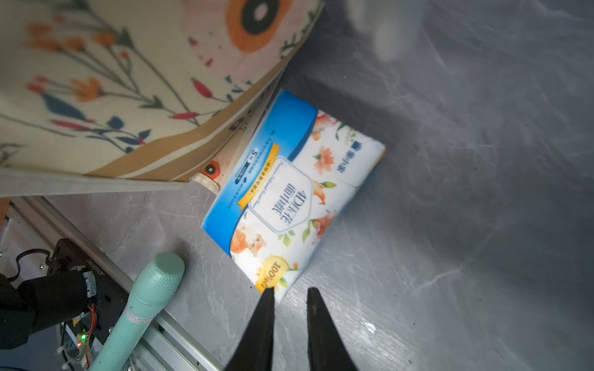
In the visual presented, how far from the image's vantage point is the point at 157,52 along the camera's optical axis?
2.59 inches

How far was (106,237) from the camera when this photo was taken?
12.56 inches

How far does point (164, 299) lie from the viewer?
9.25 inches

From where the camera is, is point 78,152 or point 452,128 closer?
point 78,152

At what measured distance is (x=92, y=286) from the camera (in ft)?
0.98

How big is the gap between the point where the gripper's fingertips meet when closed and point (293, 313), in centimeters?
13.8

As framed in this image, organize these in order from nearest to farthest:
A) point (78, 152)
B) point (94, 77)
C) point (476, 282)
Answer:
point (94, 77) → point (78, 152) → point (476, 282)

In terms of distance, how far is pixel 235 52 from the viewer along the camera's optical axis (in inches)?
3.33

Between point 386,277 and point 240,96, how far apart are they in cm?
18.3

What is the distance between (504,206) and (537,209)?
0.065 ft

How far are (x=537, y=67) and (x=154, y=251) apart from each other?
436 mm

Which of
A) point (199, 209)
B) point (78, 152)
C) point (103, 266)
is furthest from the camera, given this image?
point (103, 266)

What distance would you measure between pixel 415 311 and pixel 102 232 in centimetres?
42.7

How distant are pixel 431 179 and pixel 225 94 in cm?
17.9

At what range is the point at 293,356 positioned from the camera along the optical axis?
0.680 ft

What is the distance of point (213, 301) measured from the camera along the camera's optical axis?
24.5cm

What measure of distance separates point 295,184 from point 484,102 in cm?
17.4

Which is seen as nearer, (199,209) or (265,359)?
(265,359)

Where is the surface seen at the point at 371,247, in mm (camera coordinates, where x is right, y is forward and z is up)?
(74, 193, -57)

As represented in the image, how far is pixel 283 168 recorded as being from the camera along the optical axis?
0.493ft

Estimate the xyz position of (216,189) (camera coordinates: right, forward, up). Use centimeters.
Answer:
(-8.9, 25.0, -0.8)

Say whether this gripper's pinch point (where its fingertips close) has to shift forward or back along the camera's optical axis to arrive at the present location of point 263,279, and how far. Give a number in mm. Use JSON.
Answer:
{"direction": "forward", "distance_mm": 52}

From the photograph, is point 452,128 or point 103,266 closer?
point 452,128

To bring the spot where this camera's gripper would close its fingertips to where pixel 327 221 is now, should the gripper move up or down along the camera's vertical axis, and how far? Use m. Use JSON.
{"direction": "up", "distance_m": 0.026}

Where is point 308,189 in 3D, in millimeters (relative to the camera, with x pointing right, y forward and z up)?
(12, 143, -5)

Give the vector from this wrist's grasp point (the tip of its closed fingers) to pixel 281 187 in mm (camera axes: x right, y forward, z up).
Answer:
(-8, 54, 47)

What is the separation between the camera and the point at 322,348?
0.06 meters
